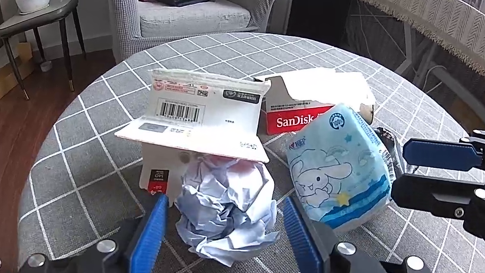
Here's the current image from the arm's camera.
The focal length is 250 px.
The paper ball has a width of 52 mm.
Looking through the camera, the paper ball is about 112 mm away.
